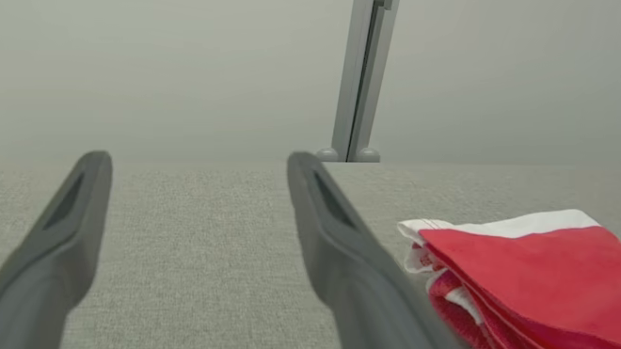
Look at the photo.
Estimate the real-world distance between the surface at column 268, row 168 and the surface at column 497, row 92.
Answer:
49.5 centimetres.
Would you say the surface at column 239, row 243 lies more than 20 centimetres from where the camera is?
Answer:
Yes.
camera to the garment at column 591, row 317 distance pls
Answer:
24.6 centimetres.
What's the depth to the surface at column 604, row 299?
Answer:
26.4 centimetres.
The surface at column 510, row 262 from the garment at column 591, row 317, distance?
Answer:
4.4 centimetres.
